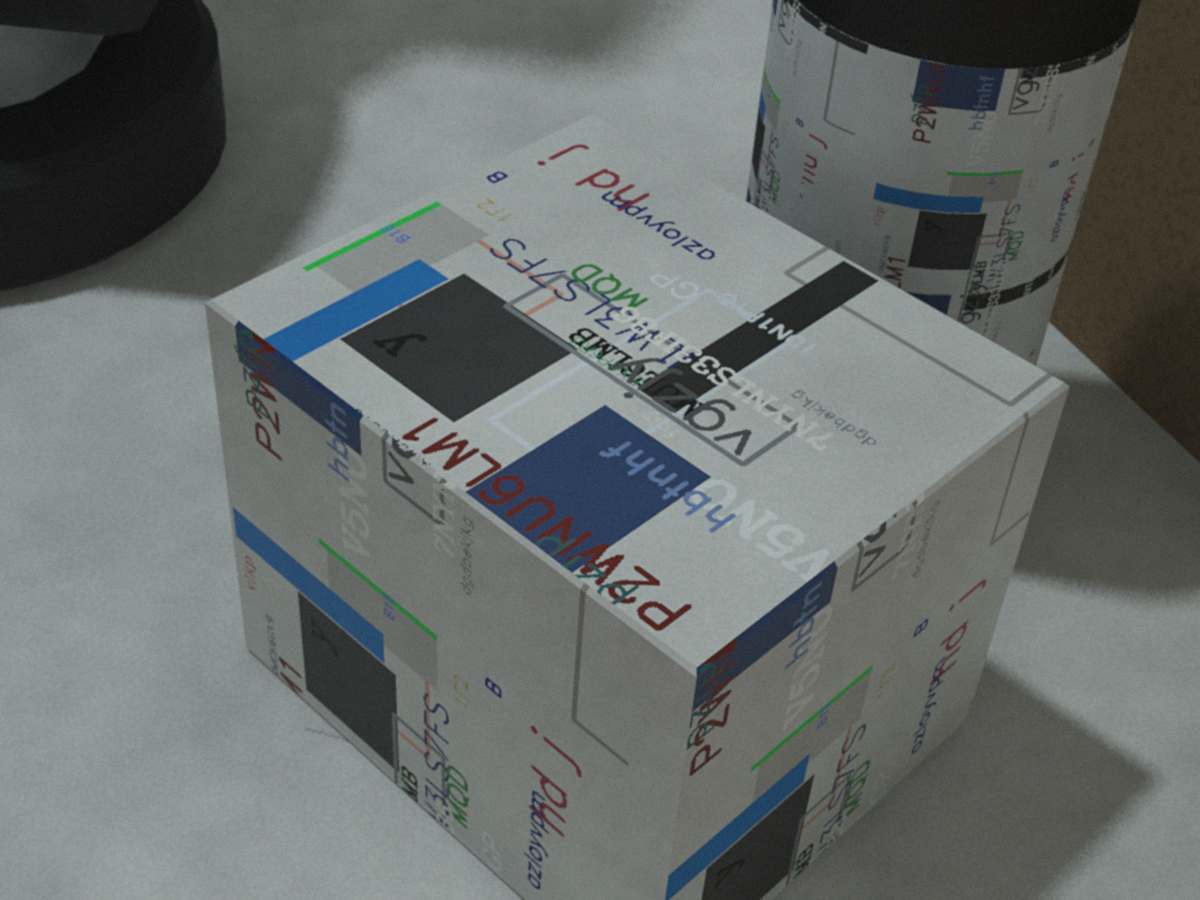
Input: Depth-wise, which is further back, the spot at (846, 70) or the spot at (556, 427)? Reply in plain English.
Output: Checking the spot at (846, 70) against the spot at (556, 427), the farther from the camera turns out to be the spot at (846, 70).
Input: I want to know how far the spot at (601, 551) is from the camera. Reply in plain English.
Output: The z-distance from the camera to the spot at (601, 551) is 25.3 centimetres.
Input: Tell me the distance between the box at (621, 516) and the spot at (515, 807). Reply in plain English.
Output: distance from the box at (621, 516) to the spot at (515, 807) is roughly 6.5 centimetres
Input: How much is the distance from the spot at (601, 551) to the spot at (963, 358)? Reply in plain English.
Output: Measured in 3D, the distance from the spot at (601, 551) to the spot at (963, 358) is 7.8 centimetres.
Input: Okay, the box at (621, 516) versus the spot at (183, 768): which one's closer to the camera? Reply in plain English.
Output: Of the box at (621, 516) and the spot at (183, 768), the camera is closer to the box at (621, 516).
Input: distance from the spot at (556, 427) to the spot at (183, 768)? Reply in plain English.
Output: Between the spot at (556, 427) and the spot at (183, 768), the distance is 11.1 centimetres.
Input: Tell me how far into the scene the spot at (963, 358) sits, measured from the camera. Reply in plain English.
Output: The estimated depth of the spot at (963, 358) from the camera is 29.2 centimetres.
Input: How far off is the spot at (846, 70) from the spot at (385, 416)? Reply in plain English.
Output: The estimated distance from the spot at (846, 70) to the spot at (385, 416) is 10.9 centimetres.
